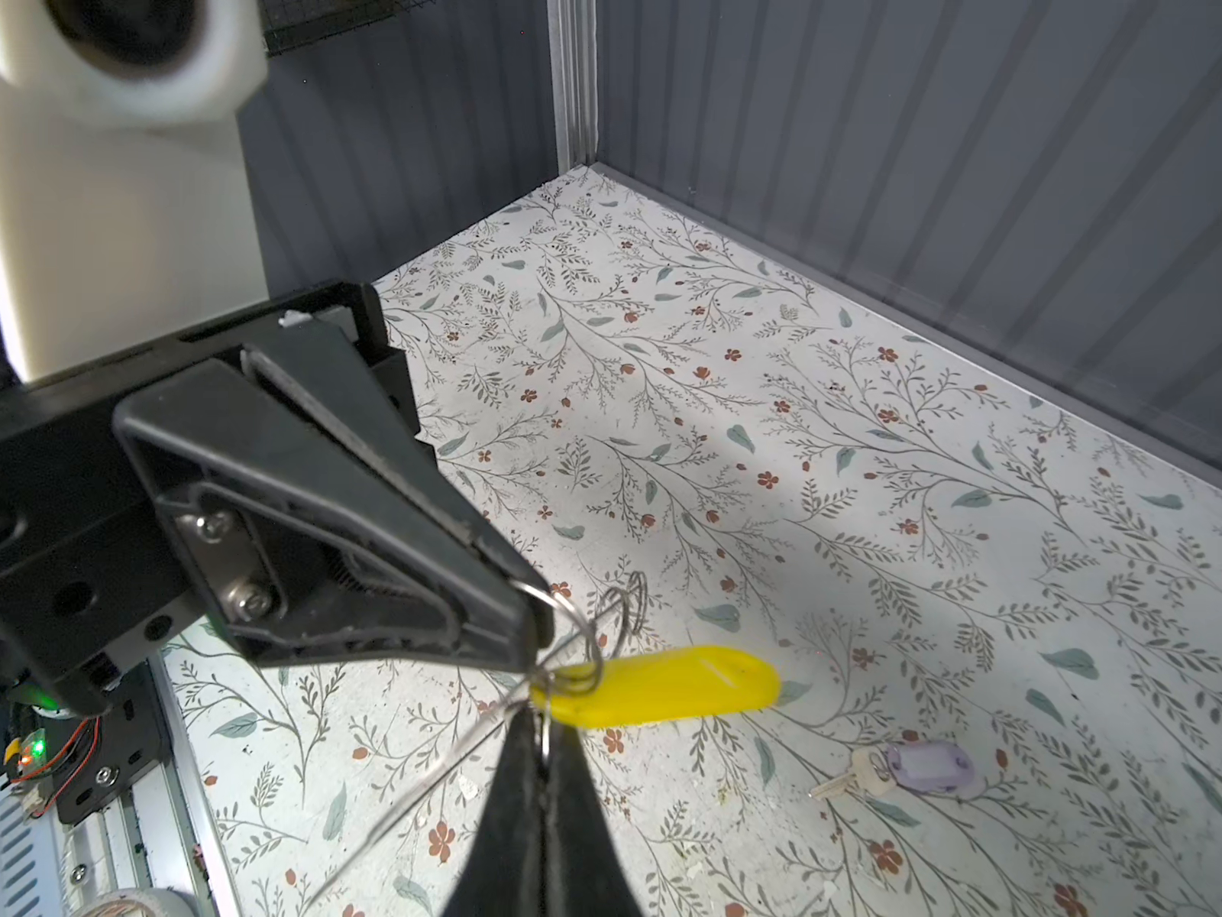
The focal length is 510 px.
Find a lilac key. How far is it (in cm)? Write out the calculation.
Pixel: (929, 766)
Edge pixels: (889, 766), (972, 766)
Span in pixels = 972 - 889 = 83 px
Real span ≈ 4.9 cm
Distance = focal length * real span / span in pixels = 510 * 4.9 / 83 = 30.1 cm
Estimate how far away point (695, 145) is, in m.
0.659
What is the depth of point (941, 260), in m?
0.508
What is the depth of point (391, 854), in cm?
32.1
